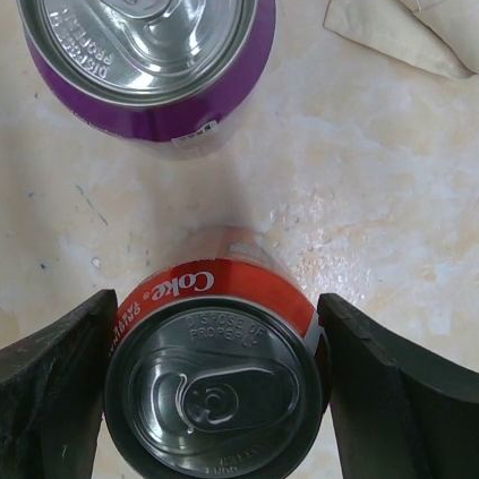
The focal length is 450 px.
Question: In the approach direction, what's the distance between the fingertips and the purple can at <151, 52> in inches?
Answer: About 0.7 inches.

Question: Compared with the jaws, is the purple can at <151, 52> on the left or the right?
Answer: Left.

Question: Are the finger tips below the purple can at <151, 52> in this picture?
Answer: Yes.

